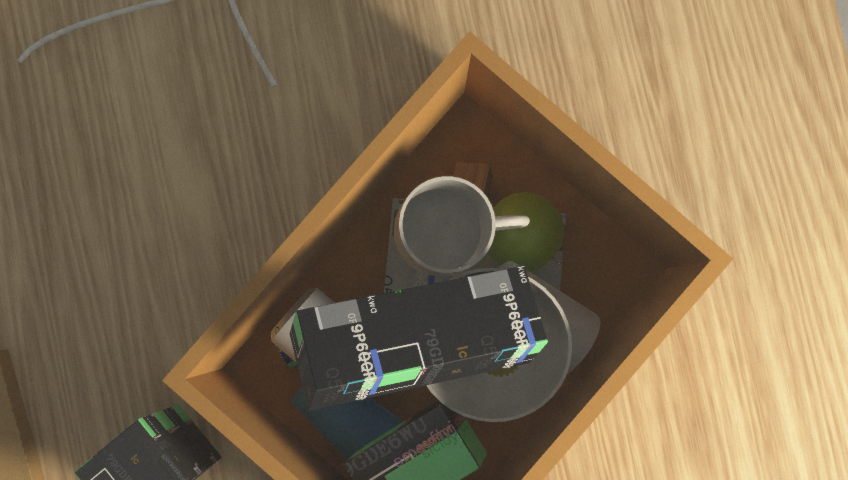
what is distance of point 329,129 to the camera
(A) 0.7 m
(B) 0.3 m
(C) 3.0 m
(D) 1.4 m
D
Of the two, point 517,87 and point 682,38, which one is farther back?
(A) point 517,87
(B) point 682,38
B
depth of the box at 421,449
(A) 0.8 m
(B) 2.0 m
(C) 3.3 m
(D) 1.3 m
D
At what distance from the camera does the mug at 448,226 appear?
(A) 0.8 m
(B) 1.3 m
B
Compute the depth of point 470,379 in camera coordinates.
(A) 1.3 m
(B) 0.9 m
A
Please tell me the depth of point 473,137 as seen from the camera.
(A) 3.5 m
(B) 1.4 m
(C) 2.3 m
B
